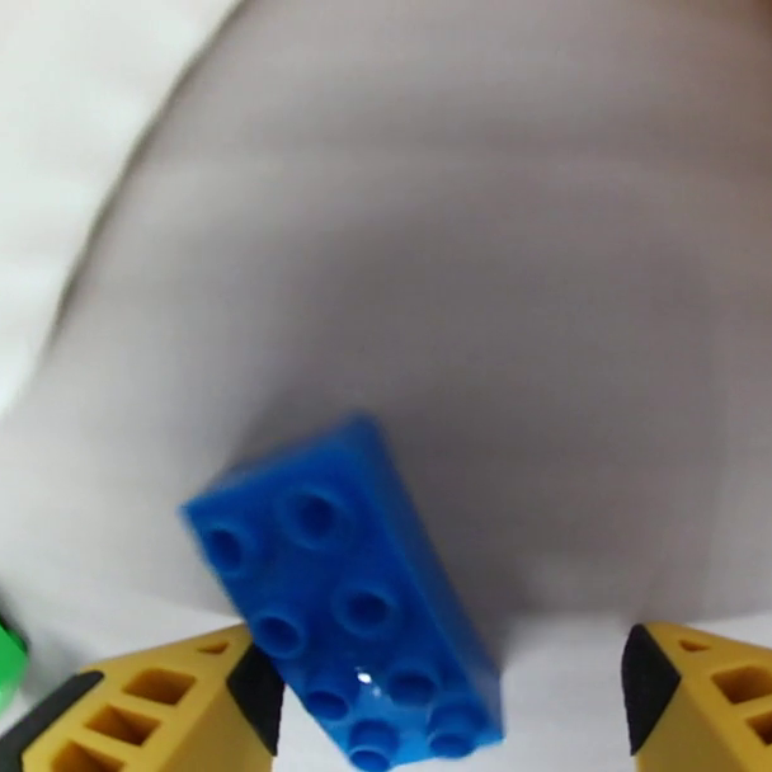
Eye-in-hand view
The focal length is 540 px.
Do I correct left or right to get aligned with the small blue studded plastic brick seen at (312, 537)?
left
